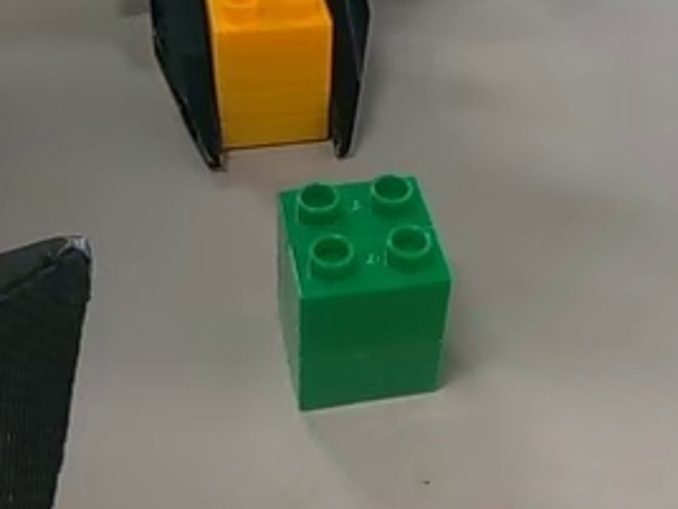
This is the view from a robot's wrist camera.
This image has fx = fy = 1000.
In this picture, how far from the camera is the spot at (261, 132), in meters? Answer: around 0.266 m
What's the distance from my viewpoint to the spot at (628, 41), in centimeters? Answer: around 31.1 cm
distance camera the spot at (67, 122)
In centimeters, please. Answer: around 27.2 cm
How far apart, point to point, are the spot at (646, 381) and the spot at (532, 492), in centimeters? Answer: around 4.1 cm
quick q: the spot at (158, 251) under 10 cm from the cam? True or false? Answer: false
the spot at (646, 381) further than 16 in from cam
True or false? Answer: false
